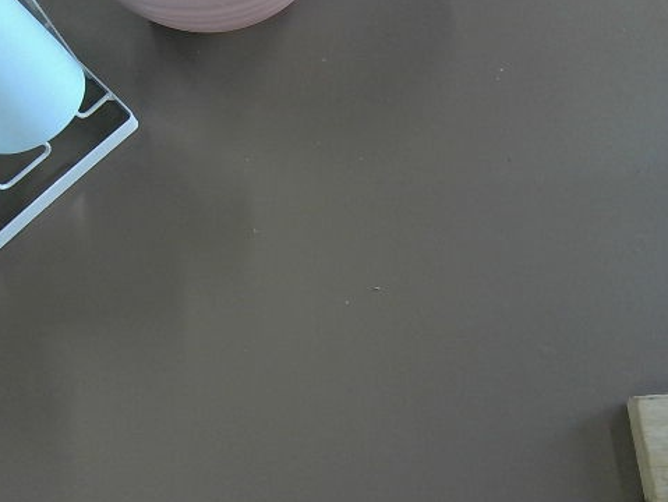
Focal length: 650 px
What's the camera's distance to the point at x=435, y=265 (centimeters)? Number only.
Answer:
42.8
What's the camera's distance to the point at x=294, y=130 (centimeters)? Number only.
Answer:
45.4
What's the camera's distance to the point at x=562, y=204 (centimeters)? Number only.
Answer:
43.9
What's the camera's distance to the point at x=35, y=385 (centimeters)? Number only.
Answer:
40.9
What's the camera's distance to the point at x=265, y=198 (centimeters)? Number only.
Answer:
44.1
